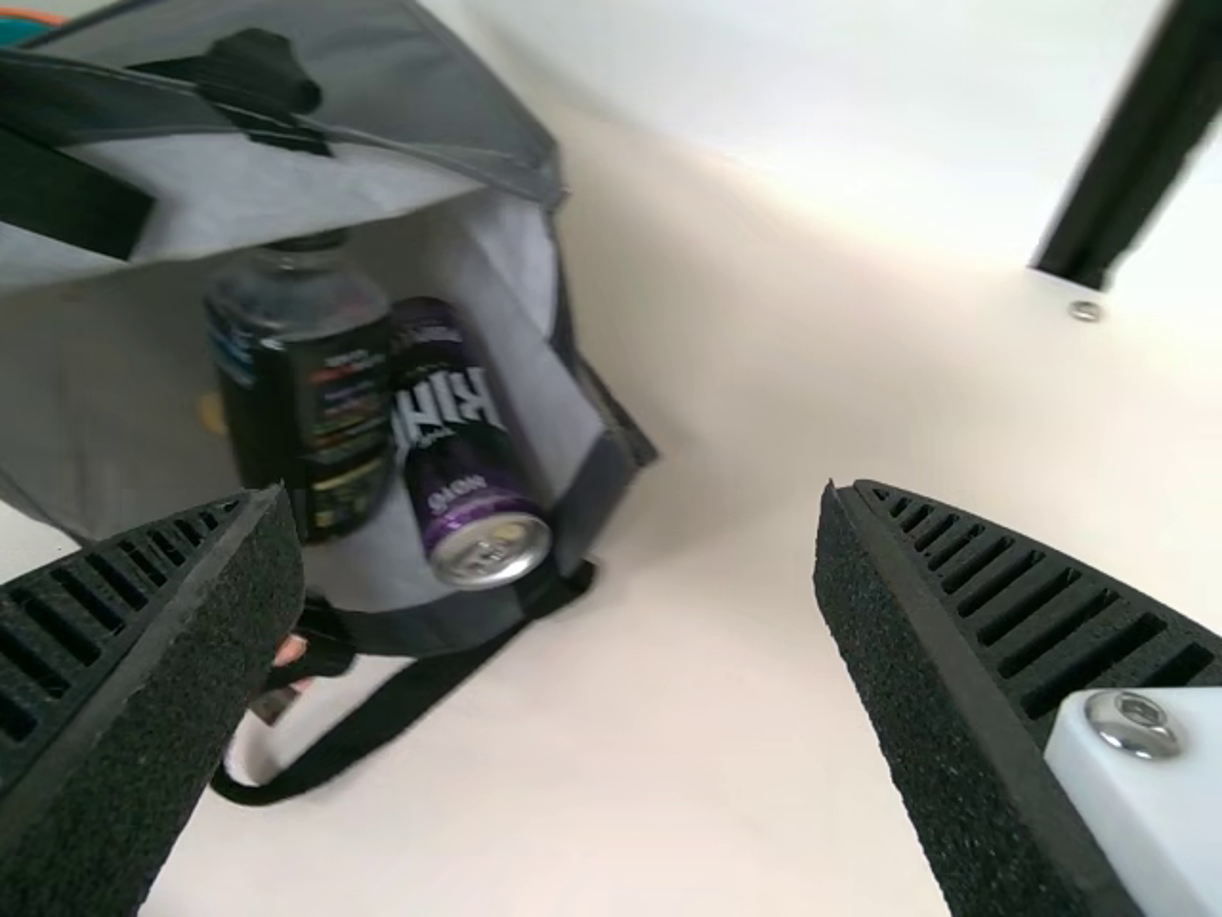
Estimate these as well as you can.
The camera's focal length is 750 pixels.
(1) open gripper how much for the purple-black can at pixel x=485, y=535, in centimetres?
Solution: 4.9cm
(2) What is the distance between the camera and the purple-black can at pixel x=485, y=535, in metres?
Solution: 0.317m
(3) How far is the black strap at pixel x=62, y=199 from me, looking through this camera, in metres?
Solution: 0.206m
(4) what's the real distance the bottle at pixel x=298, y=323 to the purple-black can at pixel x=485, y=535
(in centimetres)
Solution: 11.2cm
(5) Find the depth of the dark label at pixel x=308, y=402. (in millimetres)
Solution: 305mm
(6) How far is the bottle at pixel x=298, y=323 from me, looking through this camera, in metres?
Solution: 0.288m
